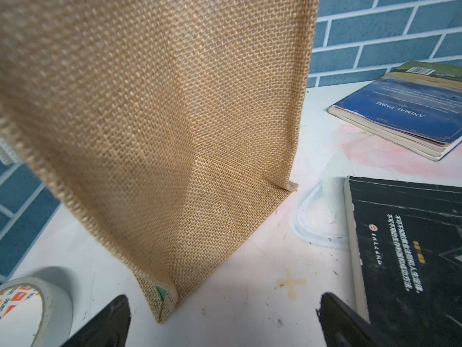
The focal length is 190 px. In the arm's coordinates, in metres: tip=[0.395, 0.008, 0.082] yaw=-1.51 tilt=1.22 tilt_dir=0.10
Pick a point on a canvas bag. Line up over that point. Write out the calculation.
Canvas bag: at (143, 100)
Going straight down, the gripper lands at: (237, 319)
Gap right in the picture ~ -0.030 m
Gap up in the picture ~ 0.058 m
Picture right, in the arm's axes = (cos(yaw), sin(yaw)) = (cos(-1.51), sin(-1.51)) = (0.061, -0.998)
Picture up, in the arm's axes = (-sin(yaw), cos(yaw)) = (0.998, 0.061)
Move = gap right * picture right + gap up * picture up = -0.030 * (0.061, -0.998) + 0.058 * (0.998, 0.061) = (0.056, 0.033) m
Target = tip + move = (0.395, 0.008) + (0.056, 0.033) = (0.451, 0.041) m
Length of the move = sqrt(0.056**2 + 0.033**2) = 0.065 m
Lined up before moving (within 0.02 m)? 0.065 >= 0.02, so no
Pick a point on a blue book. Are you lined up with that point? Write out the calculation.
Blue book: at (424, 106)
Going straight down, the gripper lands at: (237, 319)
Gap right in the picture ~ 0.263 m
Gap up in the picture ~ 0.215 m
Picture right, in the arm's axes = (cos(yaw), sin(yaw)) = (cos(-1.51), sin(-1.51)) = (0.061, -0.998)
Picture up, in the arm's axes = (-sin(yaw), cos(yaw)) = (0.998, 0.061)
Move = gap right * picture right + gap up * picture up = 0.263 * (0.061, -0.998) + 0.215 * (0.998, 0.061) = (0.231, -0.249) m
Target = tip + move = (0.395, 0.008) + (0.231, -0.249) = (0.626, -0.241) m
Length of the move = sqrt(0.231**2 + (-0.249)**2) = 0.340 m
Lined up (within 0.02 m)? 0.340 >= 0.02, so no
